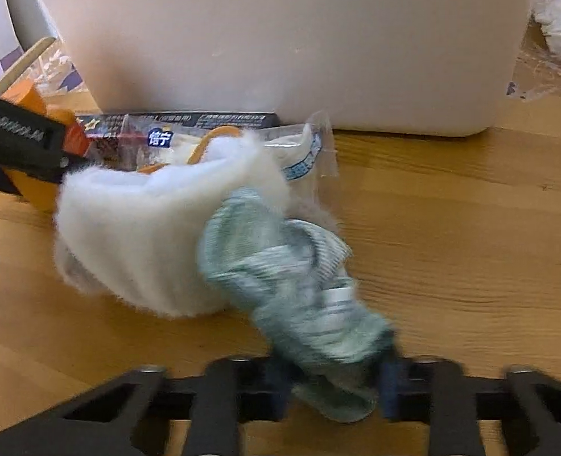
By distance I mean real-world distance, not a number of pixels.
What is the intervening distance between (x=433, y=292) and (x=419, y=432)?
0.056 m

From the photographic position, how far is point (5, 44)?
435 mm

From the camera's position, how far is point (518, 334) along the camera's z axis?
138mm

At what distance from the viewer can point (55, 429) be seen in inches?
2.40

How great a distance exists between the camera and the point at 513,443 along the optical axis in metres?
0.064

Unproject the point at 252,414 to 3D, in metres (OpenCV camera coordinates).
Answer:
(-0.007, 0.042, 0.089)

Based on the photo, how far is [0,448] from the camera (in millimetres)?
52

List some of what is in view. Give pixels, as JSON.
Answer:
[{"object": "green-and-white sock", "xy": [305, 293]}, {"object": "orange bottle", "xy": [26, 94]}, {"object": "basket", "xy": [281, 32]}]

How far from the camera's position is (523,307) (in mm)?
144

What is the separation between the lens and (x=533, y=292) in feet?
0.483

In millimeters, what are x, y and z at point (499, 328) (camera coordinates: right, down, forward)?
(84, 39, 142)

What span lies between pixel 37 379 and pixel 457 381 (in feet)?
0.614

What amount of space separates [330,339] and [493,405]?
41 mm

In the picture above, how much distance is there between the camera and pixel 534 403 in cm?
6.4
